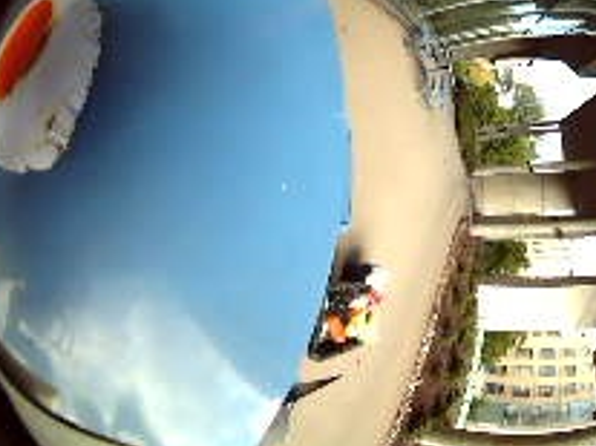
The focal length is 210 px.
Question: Find the distance between the surface at (x=217, y=107) and the camera. I need it in m. Format: JSON
Answer: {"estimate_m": 0.18}

Question: Estimate how far from the lens the surface at (x=450, y=355) is. I need it in m. Format: JSON
Answer: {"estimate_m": 3.76}

Question: Measured from the camera, is the surface at (x=410, y=231) farther than the surface at (x=453, y=363)? Format: JSON
Answer: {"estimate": false}

Question: What depth would a depth sensor at the camera report for the surface at (x=269, y=292)? I need it in m. Format: JSON
Answer: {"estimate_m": 0.23}

Question: Depth of the surface at (x=413, y=162) from the viewer? I need it in m. Format: JSON
Answer: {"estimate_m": 2.48}

Question: What's the straight distance from the surface at (x=410, y=231) over to the surface at (x=269, y=292)? I need it in m. Format: JSON
Answer: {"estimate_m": 2.64}

Question: I want to know how far the surface at (x=413, y=122) is from the camera. I need it in m. Format: JSON
Answer: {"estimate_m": 2.50}

